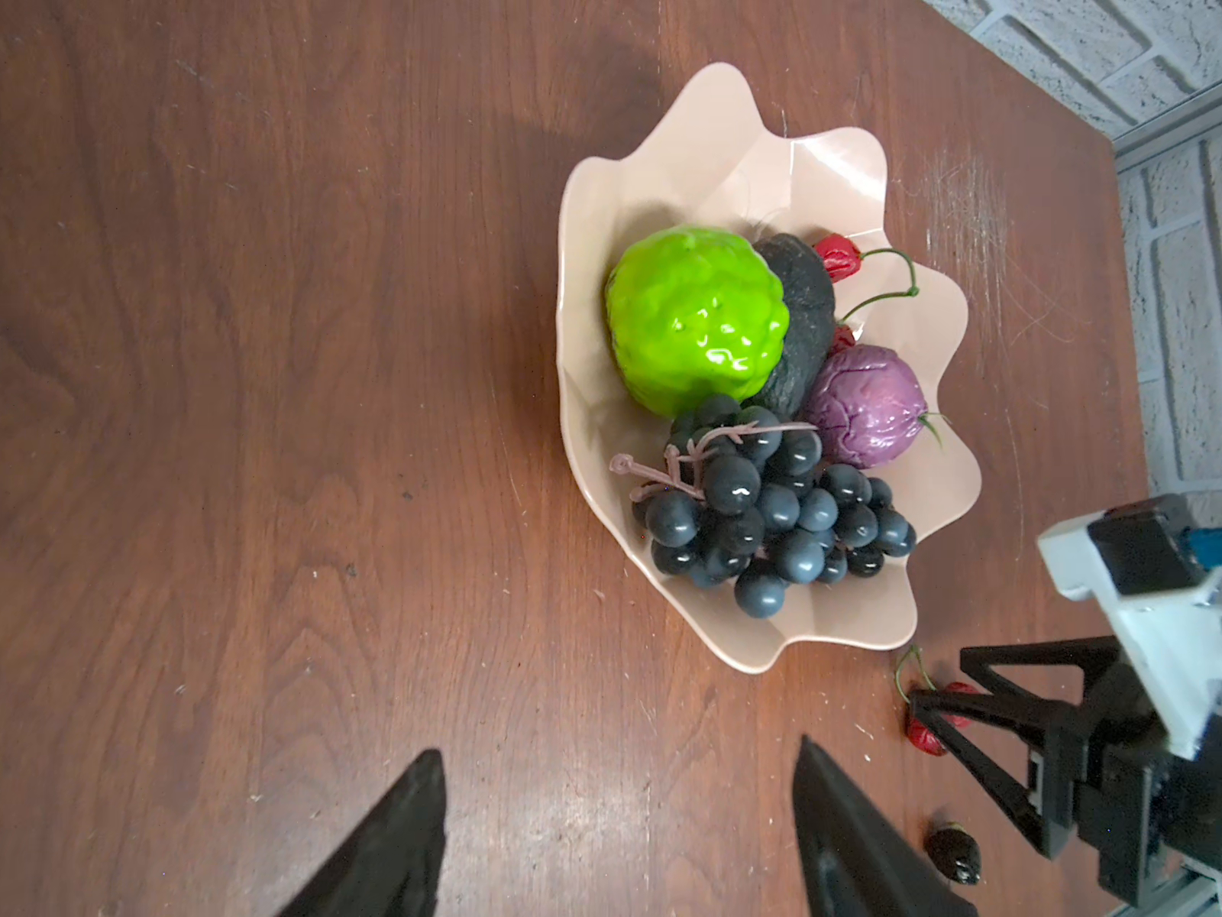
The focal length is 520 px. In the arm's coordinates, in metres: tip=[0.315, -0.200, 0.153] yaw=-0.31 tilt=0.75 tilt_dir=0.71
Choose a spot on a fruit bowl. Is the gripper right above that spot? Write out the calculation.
Fruit bowl: pixel (745, 179)
Spot straight below the gripper: (471, 650)
Gap right in the image ≈ 0.129 m
Gap up in the image ≈ 0.225 m
Image right, in the arm's axes = (cos(yaw), sin(yaw)) = (cos(-0.31), sin(-0.31)) = (0.952, -0.305)
Image up, in the arm's axes = (-sin(yaw), cos(yaw)) = (0.305, 0.952)
Move = gap right × image right + gap up × image up = 0.129 × (0.952, -0.305) + 0.225 × (0.305, 0.952) = (0.191, 0.175) m
Target = tip + move = (0.315, -0.200) + (0.191, 0.175) = (0.506, -0.025) m
Distance to move = √(0.191² + 0.175²) = 0.259 m
Lined up (within 0.02 m)? 0.259 ≥ 0.02, so no
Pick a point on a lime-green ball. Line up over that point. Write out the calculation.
Lime-green ball: pixel (693, 291)
Spot straight below the gripper: (471, 650)
Gap right in the image ≈ 0.067 m
Gap up in the image ≈ 0.134 m
Image right, in the arm's axes = (cos(yaw), sin(yaw)) = (cos(-0.31), sin(-0.31)) = (0.952, -0.305)
Image up, in the arm's axes = (-sin(yaw), cos(yaw)) = (0.305, 0.952)
Move = gap right × image right + gap up × image up = 0.067 × (0.952, -0.305) + 0.134 × (0.305, 0.952) = (0.105, 0.107) m
Target = tip + move = (0.315, -0.200) + (0.105, 0.107) = (0.420, -0.093) m
Distance to move = √(0.105² + 0.107²) = 0.150 m
Lined up already (within 0.02 m)? 0.150 ≥ 0.02, so no
